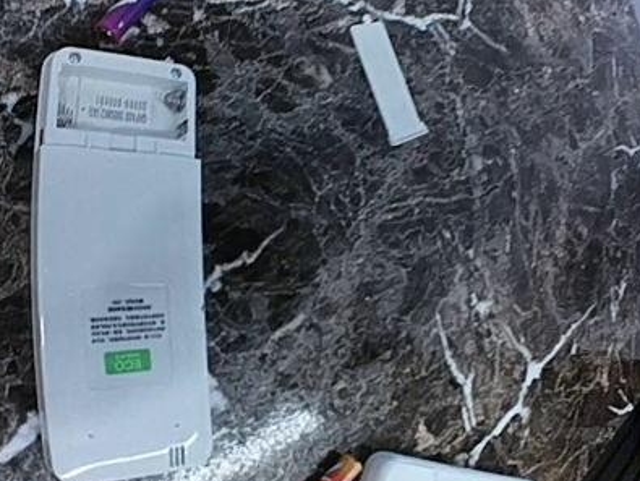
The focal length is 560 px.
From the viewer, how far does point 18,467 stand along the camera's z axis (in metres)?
0.148

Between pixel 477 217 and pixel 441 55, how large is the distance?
0.303ft

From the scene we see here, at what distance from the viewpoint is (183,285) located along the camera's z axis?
0.173m

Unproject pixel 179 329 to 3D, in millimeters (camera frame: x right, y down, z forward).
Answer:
(-44, 28, 170)

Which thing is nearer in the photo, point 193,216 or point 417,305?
point 193,216

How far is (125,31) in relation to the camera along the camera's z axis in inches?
7.03

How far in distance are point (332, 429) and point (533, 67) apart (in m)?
0.283

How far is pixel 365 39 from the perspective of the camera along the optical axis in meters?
0.255

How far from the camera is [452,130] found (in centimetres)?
29.1

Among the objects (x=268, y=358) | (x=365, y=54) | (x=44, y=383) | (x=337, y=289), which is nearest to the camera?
(x=44, y=383)

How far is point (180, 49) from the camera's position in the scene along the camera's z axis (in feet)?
0.650

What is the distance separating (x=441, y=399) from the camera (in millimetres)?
266

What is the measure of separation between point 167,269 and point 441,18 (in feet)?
0.726

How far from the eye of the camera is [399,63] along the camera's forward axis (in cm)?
27.1

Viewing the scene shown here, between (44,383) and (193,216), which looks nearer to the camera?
(44,383)

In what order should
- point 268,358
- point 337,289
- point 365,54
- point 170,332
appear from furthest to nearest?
point 365,54
point 337,289
point 268,358
point 170,332

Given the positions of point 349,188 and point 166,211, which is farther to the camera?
point 349,188

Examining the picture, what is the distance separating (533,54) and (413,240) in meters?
0.198

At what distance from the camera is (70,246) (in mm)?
152

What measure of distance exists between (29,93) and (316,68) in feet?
0.405

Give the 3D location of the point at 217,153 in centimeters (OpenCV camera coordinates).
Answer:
(-3.8, -3.3, 20.4)

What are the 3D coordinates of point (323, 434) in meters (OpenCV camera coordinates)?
(0.001, 0.080, 0.220)

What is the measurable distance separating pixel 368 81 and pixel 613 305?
0.945 feet
